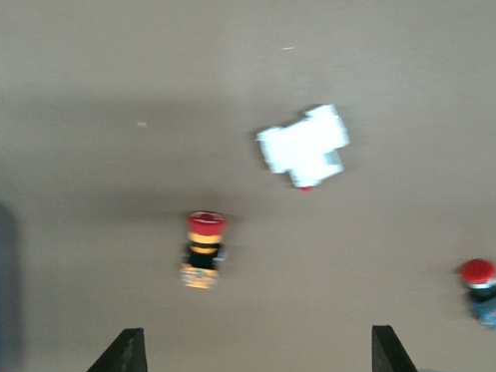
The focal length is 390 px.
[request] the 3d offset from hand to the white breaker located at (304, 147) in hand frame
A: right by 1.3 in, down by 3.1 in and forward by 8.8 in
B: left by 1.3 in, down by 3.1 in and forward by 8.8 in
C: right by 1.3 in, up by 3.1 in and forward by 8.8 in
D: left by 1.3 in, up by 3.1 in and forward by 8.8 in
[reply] C: right by 1.3 in, up by 3.1 in and forward by 8.8 in
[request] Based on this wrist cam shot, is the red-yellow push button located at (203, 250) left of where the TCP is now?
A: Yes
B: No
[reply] A: Yes
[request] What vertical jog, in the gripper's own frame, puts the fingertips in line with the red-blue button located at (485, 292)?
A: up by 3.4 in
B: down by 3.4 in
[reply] B: down by 3.4 in
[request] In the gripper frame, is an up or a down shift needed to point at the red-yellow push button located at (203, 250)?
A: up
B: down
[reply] B: down
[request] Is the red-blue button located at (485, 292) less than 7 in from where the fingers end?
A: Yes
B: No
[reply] B: No
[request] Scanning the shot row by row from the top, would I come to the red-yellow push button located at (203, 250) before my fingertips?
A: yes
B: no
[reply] A: yes
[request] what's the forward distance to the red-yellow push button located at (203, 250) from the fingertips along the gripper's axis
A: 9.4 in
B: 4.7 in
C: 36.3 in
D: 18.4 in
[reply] A: 9.4 in
